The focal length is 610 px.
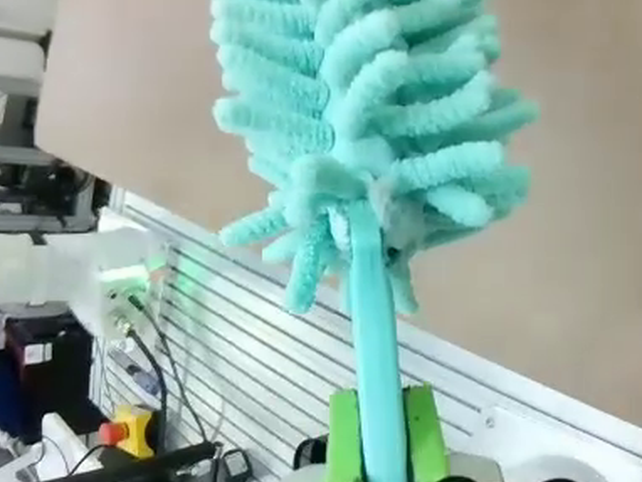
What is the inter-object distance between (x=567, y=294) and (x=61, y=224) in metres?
2.48

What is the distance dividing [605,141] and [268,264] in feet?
1.71

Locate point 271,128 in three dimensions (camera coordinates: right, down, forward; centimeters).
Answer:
(-1.4, -3.1, 16.6)

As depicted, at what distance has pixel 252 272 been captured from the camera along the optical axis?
33.39 inches

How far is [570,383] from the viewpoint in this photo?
1.352 ft

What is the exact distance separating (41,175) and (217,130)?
2054mm

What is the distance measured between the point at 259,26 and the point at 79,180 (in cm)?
258.6

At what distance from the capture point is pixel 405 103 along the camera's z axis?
15.4 centimetres

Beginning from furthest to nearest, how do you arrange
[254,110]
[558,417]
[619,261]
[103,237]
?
[103,237]
[558,417]
[619,261]
[254,110]

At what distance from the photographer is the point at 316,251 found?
6.77 inches

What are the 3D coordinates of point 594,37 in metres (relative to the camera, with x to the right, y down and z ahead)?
(0.197, -0.150, 0.392)

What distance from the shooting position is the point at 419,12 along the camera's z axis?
0.15 m

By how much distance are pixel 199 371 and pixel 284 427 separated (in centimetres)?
19.7

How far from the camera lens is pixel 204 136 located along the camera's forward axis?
2.264ft

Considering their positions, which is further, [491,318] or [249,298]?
[249,298]

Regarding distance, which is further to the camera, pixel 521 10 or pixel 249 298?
pixel 249 298

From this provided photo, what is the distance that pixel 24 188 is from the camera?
237.2 centimetres

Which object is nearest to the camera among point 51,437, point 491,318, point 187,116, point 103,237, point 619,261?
point 619,261

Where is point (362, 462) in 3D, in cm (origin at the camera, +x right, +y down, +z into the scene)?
(0.9, 5.0, 12.9)

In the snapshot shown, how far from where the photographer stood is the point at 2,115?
275.5 centimetres

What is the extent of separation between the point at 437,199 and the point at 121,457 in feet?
3.37

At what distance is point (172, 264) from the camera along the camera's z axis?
98.2cm
